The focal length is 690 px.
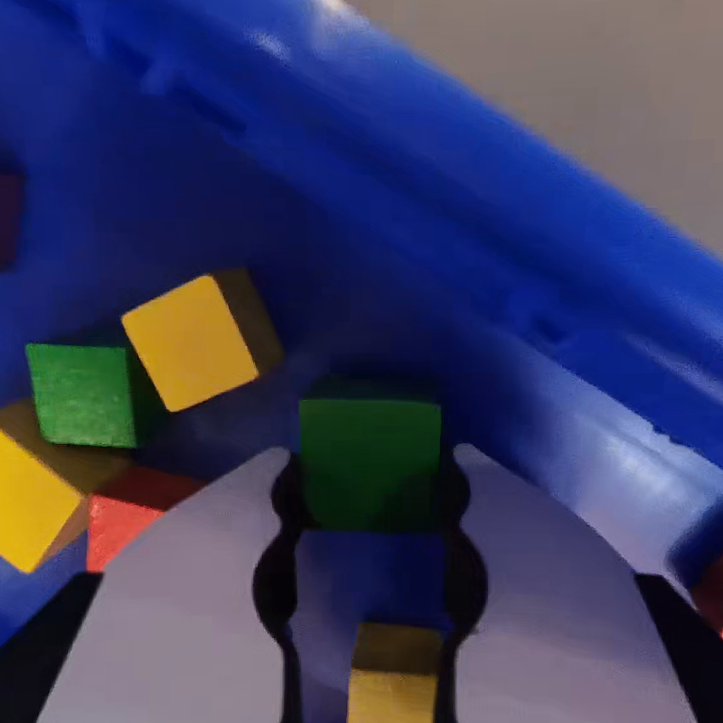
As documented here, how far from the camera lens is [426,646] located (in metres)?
0.15

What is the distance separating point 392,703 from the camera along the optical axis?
13.7 centimetres

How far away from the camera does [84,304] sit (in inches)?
6.14

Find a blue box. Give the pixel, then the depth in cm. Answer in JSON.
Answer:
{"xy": [572, 255], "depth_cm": 5.1}

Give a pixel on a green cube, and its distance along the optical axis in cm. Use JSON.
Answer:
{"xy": [368, 452], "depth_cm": 12.1}

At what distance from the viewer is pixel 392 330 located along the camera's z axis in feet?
0.48

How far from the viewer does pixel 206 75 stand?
6.5 centimetres

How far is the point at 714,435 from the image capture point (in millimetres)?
75

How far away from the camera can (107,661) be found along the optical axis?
0.07m
